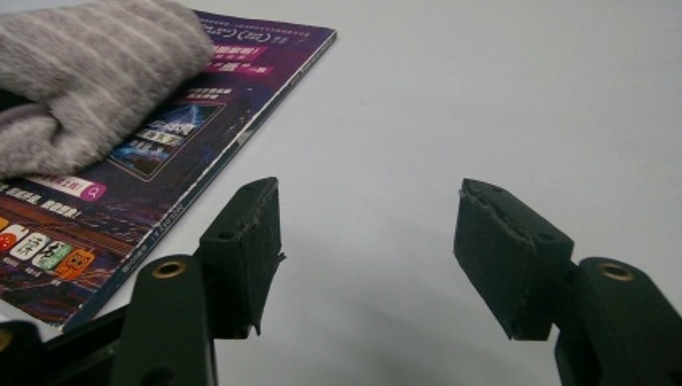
Order the magazine seen at 177,161 and the surface at 602,209 by distance to the camera: which is closest? The surface at 602,209
Find out if the surface at 240,47 is farther than 4 inches from the camera Yes
What's nearer the camera in this picture, the surface at 560,143 or the surface at 552,205? The surface at 552,205
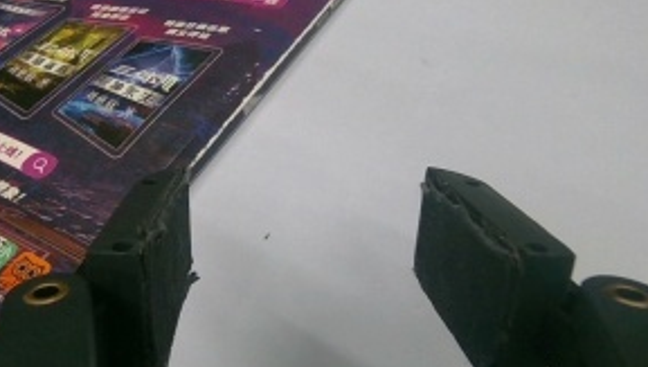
Order the surface at 577,320 and the book seen at 48,88 by distance to the camera: which is closest? The surface at 577,320
Find out if the surface at 480,296 is farther than 4 inches from the camera No
What's nearer the camera in this picture, the surface at 334,325 or the surface at 480,235? The surface at 480,235
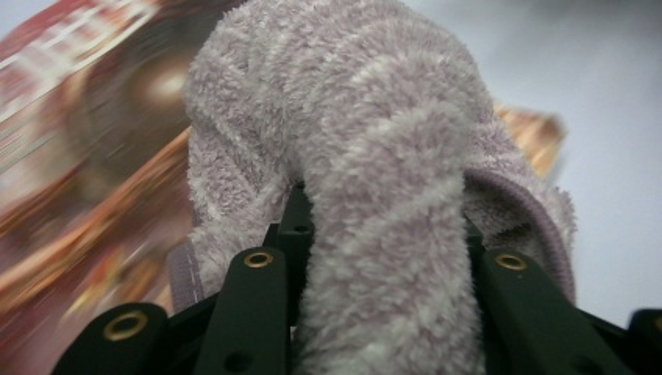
Order the fluffy lilac striped cloth seen at 352,157 and the surface at 164,177 by distance to the camera: which is closest? The fluffy lilac striped cloth seen at 352,157
Find out if the surface at 606,214 is farther than 2 inches from the camera Yes
What's nearer the camera in this picture, the surface at 185,283 or the surface at 174,144? The surface at 185,283
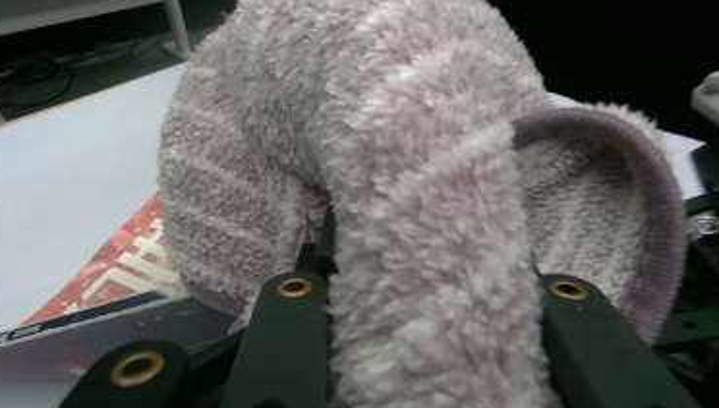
Order the surface at 681,176 and the fuzzy pink striped sock seen at 391,161 by distance to the camera: which is closest? The fuzzy pink striped sock seen at 391,161
Find out if the surface at 310,352 is farther than 4.5 inches from the camera No
